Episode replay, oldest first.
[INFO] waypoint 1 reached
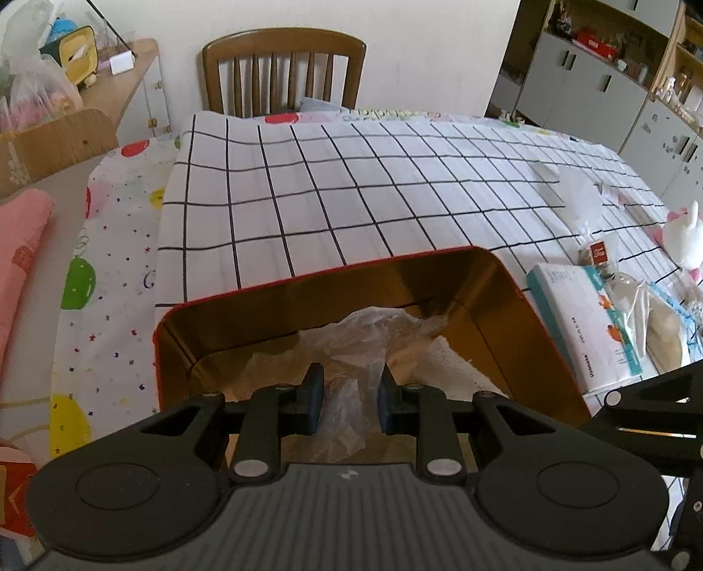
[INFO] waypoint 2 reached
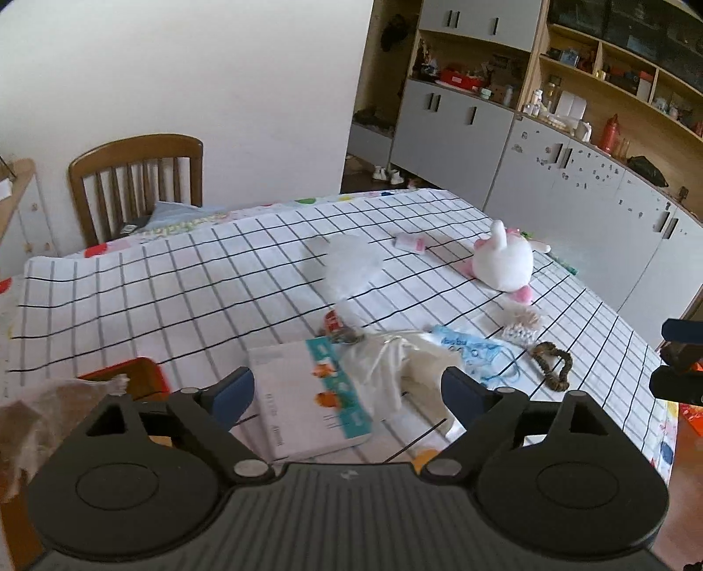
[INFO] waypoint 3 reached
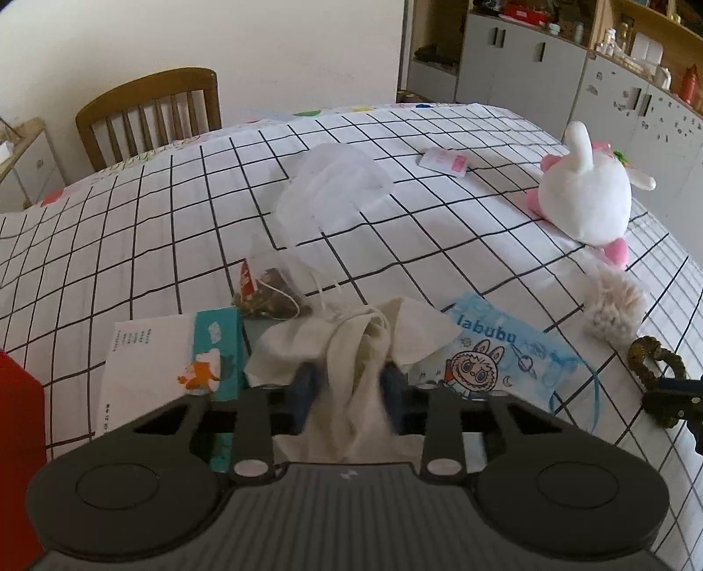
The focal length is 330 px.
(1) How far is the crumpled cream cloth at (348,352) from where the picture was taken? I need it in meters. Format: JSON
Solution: {"estimate_m": 0.143}
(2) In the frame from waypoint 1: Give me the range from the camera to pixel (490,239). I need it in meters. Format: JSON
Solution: {"estimate_m": 0.275}
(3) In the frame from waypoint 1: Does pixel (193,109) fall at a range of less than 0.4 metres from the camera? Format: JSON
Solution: {"estimate": false}
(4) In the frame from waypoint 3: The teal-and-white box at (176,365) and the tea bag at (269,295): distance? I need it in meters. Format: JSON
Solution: {"estimate_m": 0.064}
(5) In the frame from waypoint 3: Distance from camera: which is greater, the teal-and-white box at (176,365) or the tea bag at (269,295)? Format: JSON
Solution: {"estimate": "tea bag"}
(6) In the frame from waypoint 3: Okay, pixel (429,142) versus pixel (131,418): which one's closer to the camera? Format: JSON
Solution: {"estimate": "pixel (131,418)"}
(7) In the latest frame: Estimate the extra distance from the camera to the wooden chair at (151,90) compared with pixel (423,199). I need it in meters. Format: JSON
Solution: {"estimate_m": 0.373}
